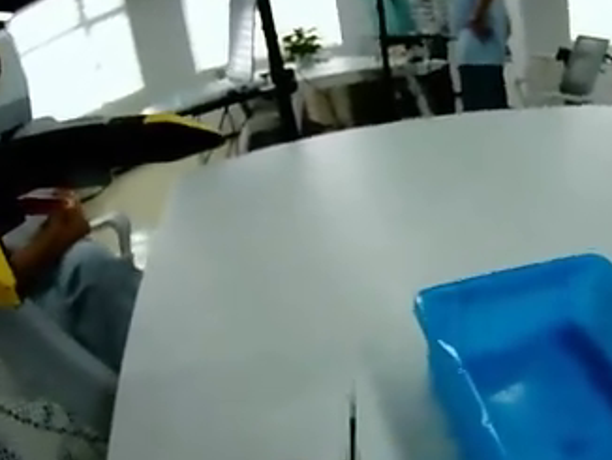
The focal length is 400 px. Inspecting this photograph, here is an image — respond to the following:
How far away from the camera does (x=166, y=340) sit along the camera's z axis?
27.3 centimetres

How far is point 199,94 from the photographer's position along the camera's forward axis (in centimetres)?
83.0

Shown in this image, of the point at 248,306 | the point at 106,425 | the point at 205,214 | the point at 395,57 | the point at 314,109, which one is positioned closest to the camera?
the point at 106,425

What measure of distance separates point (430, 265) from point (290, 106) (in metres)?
0.679

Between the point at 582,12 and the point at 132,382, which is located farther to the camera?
the point at 582,12

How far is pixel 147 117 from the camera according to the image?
205mm

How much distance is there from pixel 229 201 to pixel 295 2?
13.415 feet

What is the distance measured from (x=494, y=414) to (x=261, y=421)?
124mm

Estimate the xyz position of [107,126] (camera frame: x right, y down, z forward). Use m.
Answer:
(-0.111, -0.060, 0.197)

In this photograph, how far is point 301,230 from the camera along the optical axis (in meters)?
0.388

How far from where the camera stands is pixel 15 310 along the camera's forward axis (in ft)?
0.661

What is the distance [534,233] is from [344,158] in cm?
31.3

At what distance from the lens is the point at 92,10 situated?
3.310 m

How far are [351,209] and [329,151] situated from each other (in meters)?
0.229

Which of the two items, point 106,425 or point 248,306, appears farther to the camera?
point 248,306

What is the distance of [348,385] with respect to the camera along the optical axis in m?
0.208

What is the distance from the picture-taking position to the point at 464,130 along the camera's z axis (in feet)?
2.067

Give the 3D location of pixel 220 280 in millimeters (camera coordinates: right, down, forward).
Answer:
(-74, 42, 333)

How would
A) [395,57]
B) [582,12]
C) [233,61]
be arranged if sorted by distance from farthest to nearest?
[582,12] → [395,57] → [233,61]

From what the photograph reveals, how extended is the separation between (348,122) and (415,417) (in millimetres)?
2817

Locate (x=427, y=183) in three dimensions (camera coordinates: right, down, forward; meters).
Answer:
(0.139, -0.056, 0.443)

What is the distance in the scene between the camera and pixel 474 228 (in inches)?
13.17

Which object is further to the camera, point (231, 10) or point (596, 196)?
point (231, 10)
